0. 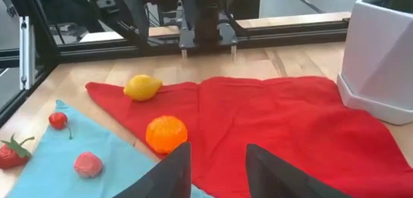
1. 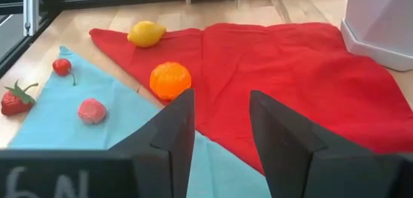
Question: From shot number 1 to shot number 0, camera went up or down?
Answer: Up.

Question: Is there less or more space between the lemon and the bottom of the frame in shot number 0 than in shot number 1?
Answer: Less.

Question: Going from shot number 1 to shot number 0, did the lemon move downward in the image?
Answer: Yes.

